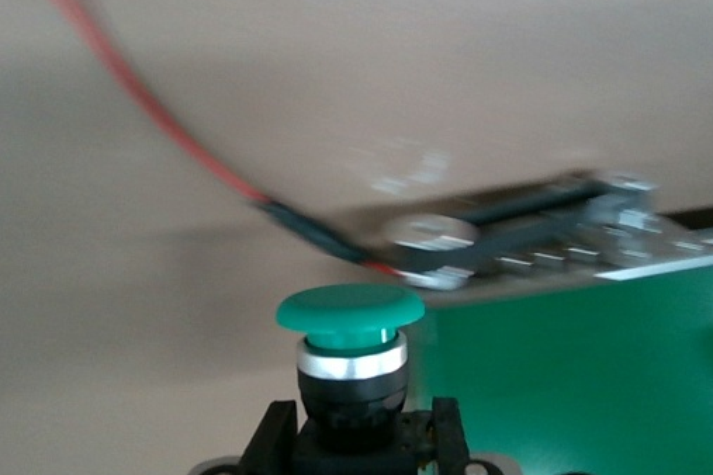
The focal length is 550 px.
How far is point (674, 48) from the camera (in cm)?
26.3
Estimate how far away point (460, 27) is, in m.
0.240
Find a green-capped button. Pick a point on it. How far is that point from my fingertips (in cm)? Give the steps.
Where the fingertips would meet: at (363, 429), depth ≈ 16.4 cm
Green-capped button: at (345, 316), depth ≈ 13.2 cm
Forward = object depth - fingertip depth = 13.2 - 16.4 = -3.2 cm
Right of the fingertips ≈ -0.2 cm
Down from the fingertips ≈ -4.0 cm
Straight-line distance = sqrt(forward^2 + right^2 + down^2) = sqrt((-3.2)^2 + (-0.2)^2 + (-4.0)^2) = 5.1 cm
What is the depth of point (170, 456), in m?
0.293
